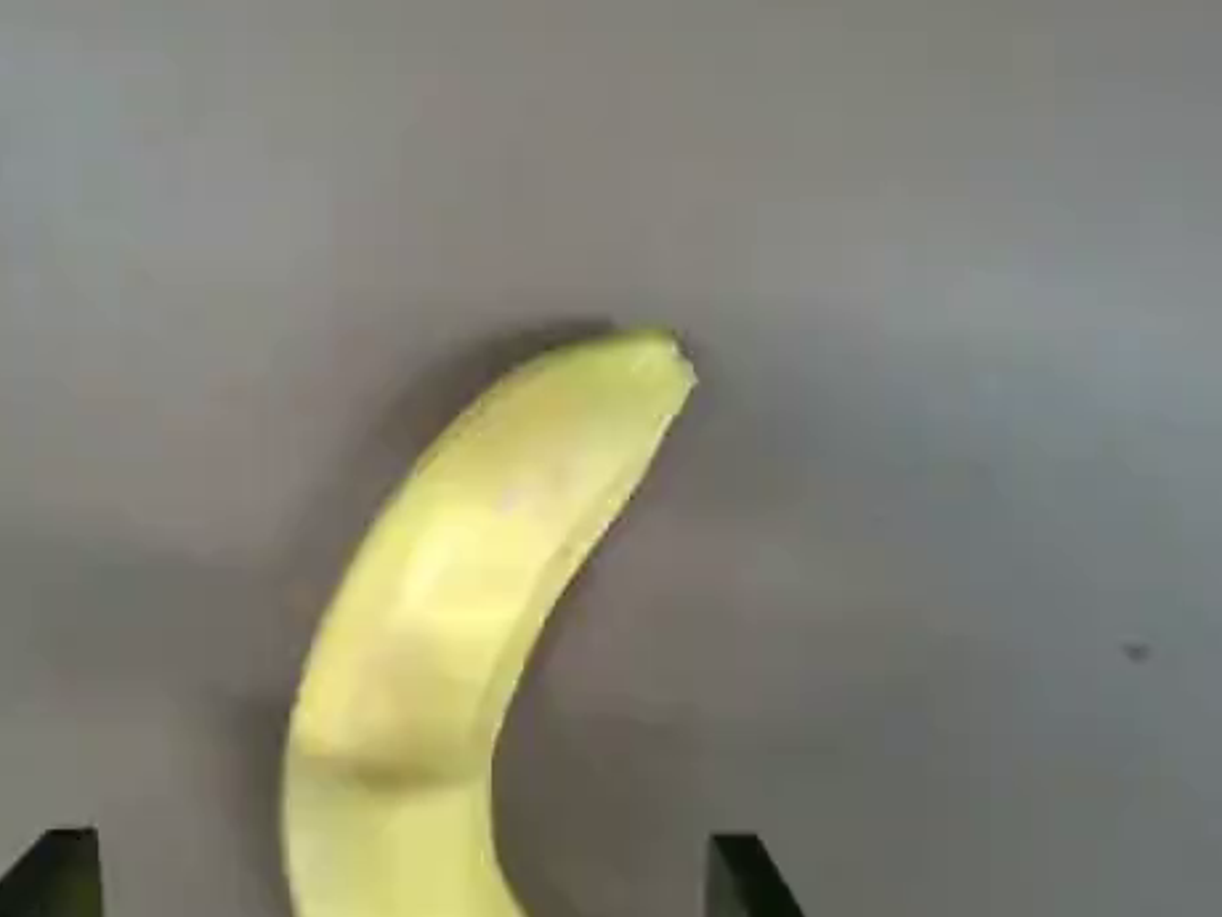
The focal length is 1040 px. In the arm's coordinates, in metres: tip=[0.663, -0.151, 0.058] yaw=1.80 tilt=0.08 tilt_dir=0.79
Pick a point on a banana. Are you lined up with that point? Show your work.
Banana: at (405, 766)
Going straight down, the gripper lands at: (414, 748)
Gap right in the image ~ -0.002 m
Gap up in the image ~ -0.003 m
Image right, in the arm's axes = (cos(yaw), sin(yaw)) = (cos(1.80), sin(1.80)) = (-0.227, 0.974)
Image up, in the arm's axes = (-sin(yaw), cos(yaw)) = (-0.974, -0.227)
Move = gap right * image right + gap up * image up = -0.002 * (-0.227, 0.974) + (-0.003) * (-0.974, -0.227) = (0.003, -0.001) m
Goal = tip + move = (0.663, -0.151) + (0.003, -0.001) = (0.666, -0.152) m
Length of the move = sqrt(0.003**2 + (-0.001)**2) = 0.003 m
Lined up (within 0.02 m)? 0.003 < 0.02, so yes
